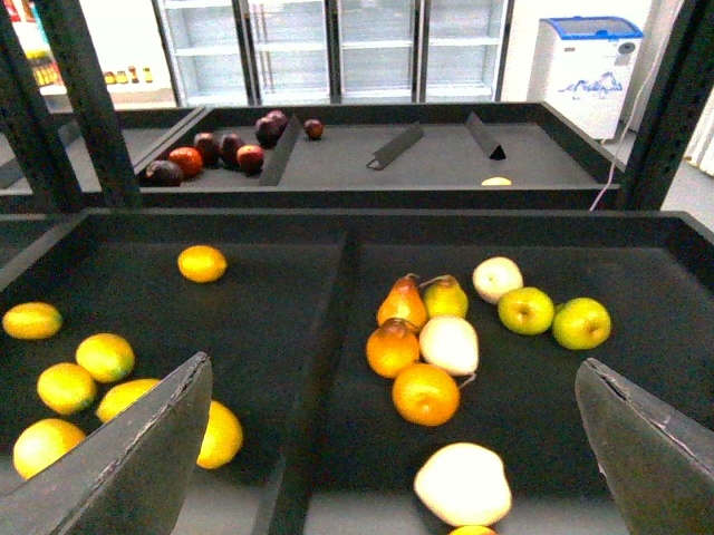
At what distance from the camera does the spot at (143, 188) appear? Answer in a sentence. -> I'd say 104.0 centimeters.
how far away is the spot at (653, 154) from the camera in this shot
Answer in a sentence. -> It's about 88.0 centimeters away.
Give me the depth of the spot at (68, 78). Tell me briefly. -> About 84.1 centimeters.
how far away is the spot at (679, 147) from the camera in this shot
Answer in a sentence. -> The spot at (679, 147) sits about 85.9 centimeters away.
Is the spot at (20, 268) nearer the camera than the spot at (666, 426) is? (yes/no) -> No.
